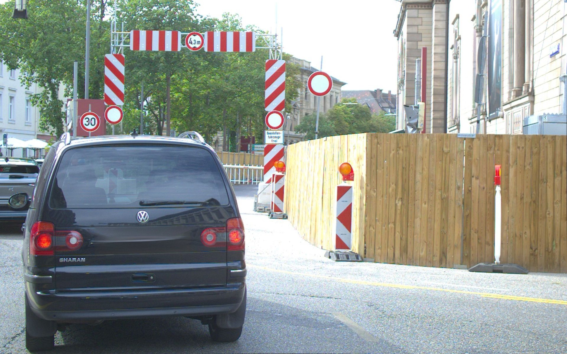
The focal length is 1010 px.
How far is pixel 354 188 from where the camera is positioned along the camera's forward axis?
52.5 feet

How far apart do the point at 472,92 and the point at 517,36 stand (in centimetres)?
1196

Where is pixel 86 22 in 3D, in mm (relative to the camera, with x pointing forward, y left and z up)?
(46191, 8887, 6840)

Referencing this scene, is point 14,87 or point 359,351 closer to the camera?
point 359,351

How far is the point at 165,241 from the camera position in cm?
735

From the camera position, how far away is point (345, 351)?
8229 millimetres

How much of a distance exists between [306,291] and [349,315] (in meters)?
1.86

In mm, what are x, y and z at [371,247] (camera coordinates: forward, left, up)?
(15789, -1403, -1157)

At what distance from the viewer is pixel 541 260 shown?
48.0 feet

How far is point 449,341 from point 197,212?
2.72 meters

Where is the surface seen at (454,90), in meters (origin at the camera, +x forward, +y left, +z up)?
(48.01, -8.18, 3.91)

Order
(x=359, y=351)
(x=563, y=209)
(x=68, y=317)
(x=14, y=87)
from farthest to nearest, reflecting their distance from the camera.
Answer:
(x=14, y=87)
(x=563, y=209)
(x=359, y=351)
(x=68, y=317)

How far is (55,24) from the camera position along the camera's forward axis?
44642 millimetres

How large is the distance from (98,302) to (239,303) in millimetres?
1037

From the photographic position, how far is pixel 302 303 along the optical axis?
1078 centimetres

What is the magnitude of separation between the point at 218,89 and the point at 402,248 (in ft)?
138

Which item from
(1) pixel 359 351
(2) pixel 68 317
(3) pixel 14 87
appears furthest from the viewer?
(3) pixel 14 87

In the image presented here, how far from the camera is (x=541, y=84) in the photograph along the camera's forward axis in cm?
2385

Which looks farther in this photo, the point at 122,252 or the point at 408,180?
the point at 408,180

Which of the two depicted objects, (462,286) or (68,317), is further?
(462,286)

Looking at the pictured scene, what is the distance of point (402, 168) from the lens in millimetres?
15528

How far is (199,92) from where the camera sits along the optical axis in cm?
5569

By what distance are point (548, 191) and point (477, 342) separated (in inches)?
252
